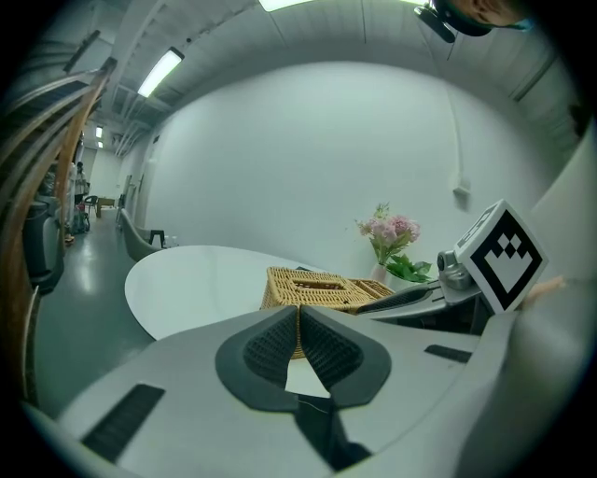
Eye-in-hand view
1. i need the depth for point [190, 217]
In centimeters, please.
102.1
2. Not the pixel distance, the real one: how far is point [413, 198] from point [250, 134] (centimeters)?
105.6
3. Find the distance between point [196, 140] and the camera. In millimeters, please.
1045
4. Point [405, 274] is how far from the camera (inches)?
15.7
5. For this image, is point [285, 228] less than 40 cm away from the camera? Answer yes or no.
No.
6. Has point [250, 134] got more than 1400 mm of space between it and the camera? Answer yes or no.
No.
